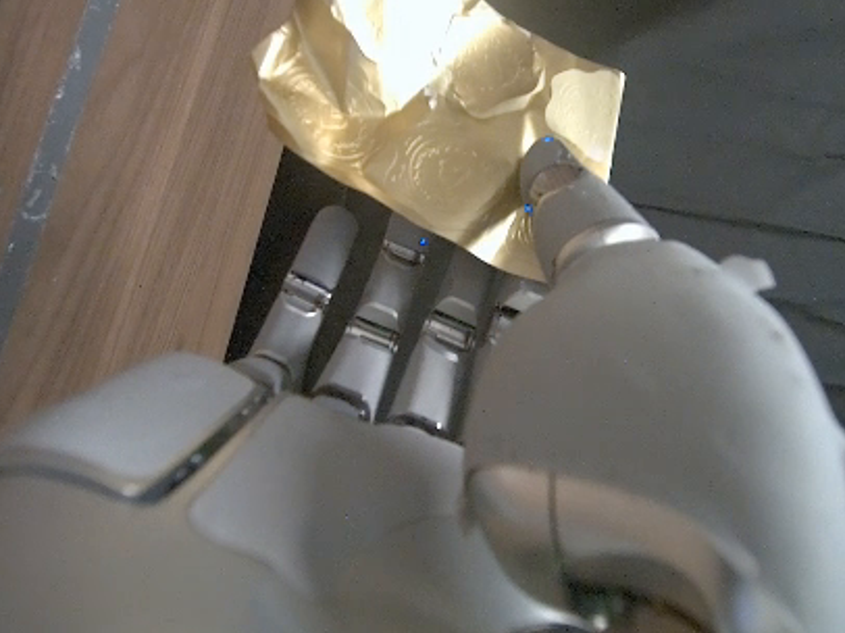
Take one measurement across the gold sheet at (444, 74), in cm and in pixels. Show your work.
True span ≈ 6.3 cm
Edges: (367, 192), (490, 6)
Span in the image = √((490 - 367)² + (192 - 6)²) = 223 px
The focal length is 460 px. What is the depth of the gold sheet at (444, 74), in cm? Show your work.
Distance from the camera = focal length × true span / span in the image = 460 × 6.3 / 223 = 13.0 cm
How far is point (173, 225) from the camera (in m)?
0.384
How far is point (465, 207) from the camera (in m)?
0.131
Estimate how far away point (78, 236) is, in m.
0.295
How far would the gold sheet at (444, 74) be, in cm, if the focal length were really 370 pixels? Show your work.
Distance from the camera = focal length × true span / span in the image = 370 × 6.3 / 223 = 10.5 cm
